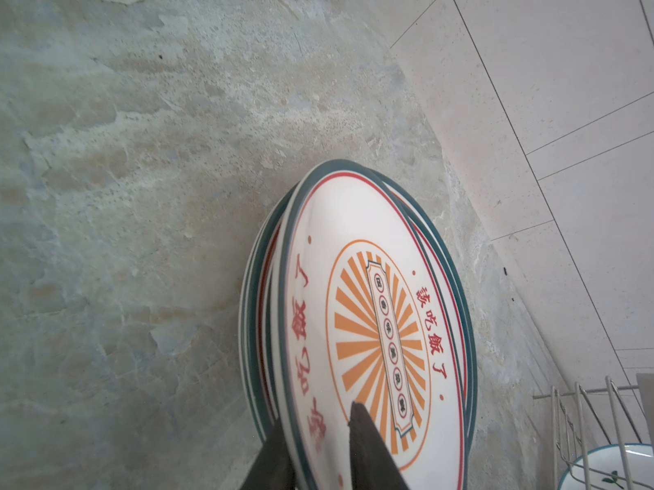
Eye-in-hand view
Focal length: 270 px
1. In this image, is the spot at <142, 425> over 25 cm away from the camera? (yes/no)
No
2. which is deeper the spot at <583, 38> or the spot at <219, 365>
The spot at <583, 38>
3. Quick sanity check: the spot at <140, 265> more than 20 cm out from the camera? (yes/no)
No
